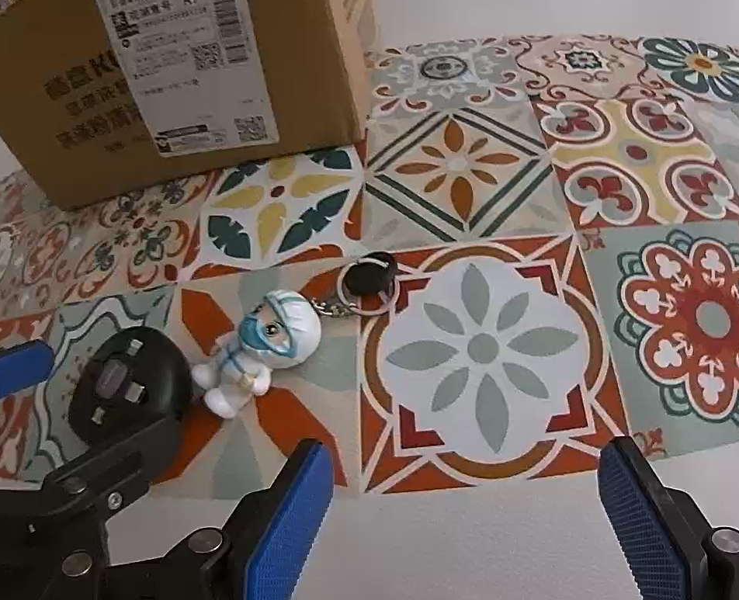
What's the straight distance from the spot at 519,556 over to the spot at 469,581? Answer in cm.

around 1.7cm

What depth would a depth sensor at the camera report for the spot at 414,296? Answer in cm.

around 18.6cm

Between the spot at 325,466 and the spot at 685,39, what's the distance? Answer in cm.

around 38.0cm

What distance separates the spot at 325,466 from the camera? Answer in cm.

around 11.6cm

